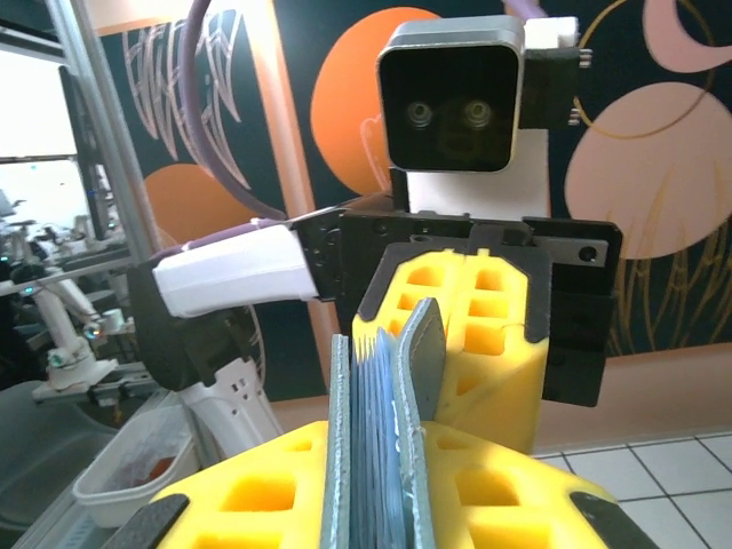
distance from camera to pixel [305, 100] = 63.6 cm.
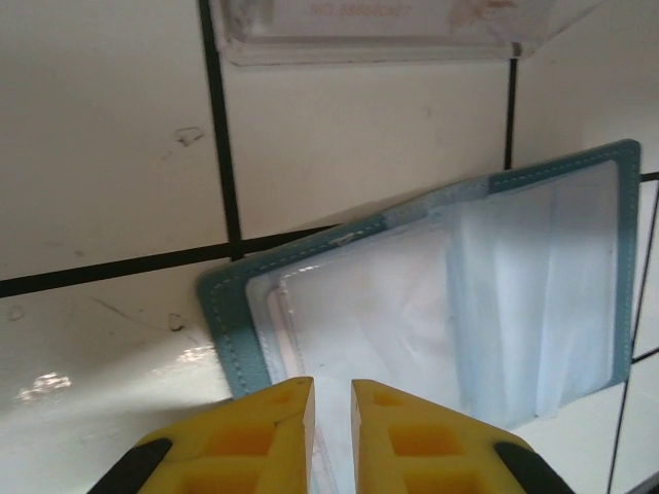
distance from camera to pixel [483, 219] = 14.1 cm.
